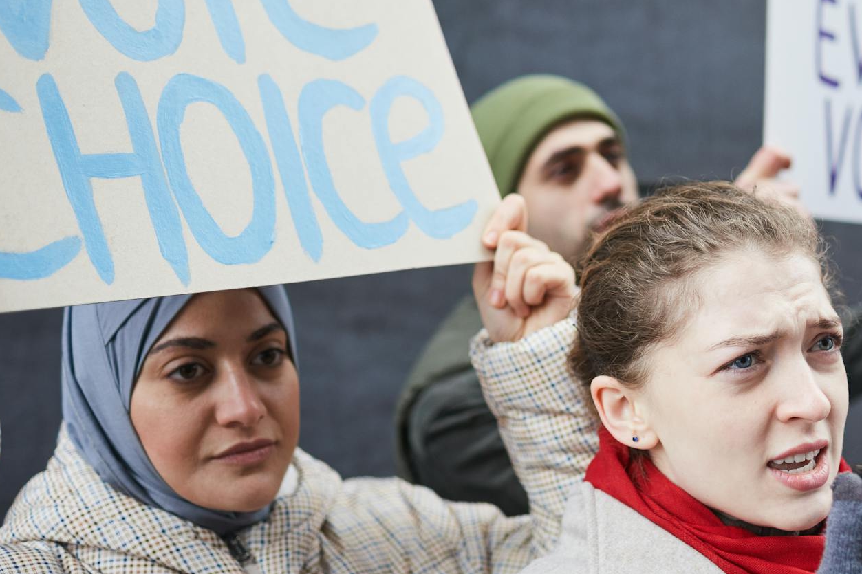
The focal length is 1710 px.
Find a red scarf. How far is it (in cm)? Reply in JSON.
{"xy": [719, 541], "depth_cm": 133.7}
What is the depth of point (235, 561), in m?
1.468
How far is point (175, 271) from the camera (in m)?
1.347
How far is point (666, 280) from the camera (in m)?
1.357
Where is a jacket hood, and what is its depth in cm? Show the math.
Position in the image: (164, 533)
Edge pixels: (6, 517), (316, 541)
Span in pixels = √((316 − 6)² + (541 − 517)²) = 311 px
Real span ≈ 26.1 cm
Distance = focal length × real span / span in pixels = 1710 × 26.1 / 311 = 143.5 cm
